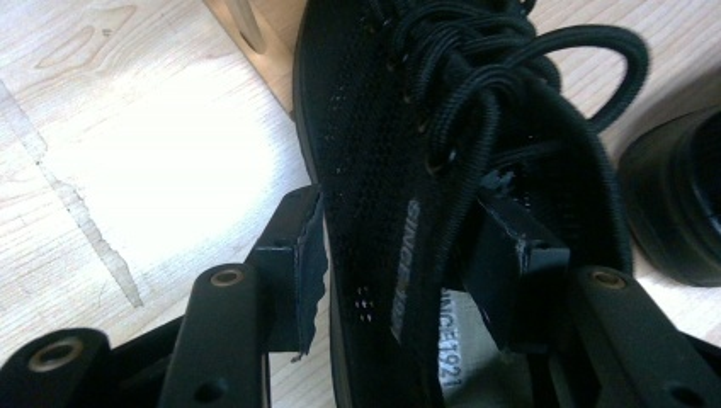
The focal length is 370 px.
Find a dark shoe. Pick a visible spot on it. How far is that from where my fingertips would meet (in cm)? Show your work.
Where the fingertips would meet: pixel (392, 228), depth ≈ 11.4 cm
Dark shoe: pixel (669, 167), depth ≈ 16.4 cm
Forward = object depth - fingertip depth = 16.4 - 11.4 = 5.0 cm
Right of the fingertips ≈ 12.9 cm
Down from the fingertips ≈ -2.4 cm
Distance = √(forward² + right² + down²) = √(5.0² + 12.9² + (-2.4)²) = 14.0 cm
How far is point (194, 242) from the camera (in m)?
0.186
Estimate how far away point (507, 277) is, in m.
0.079
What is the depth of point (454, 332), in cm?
14.6
